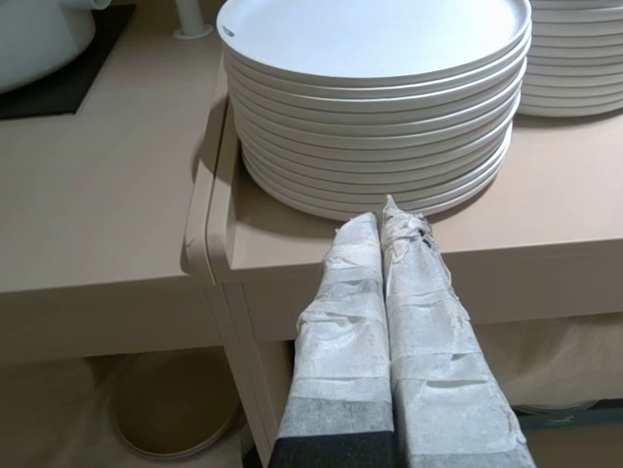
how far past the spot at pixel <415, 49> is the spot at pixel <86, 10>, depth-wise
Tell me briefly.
That's about 30.9cm.
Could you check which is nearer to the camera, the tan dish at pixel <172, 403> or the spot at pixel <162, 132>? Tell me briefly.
The spot at pixel <162, 132> is closest.
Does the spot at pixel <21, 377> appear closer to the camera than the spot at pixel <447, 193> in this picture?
No
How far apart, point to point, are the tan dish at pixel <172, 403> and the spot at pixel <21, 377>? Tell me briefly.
About 24.0cm apart.
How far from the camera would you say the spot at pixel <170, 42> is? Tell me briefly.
Depth: 66.5cm.
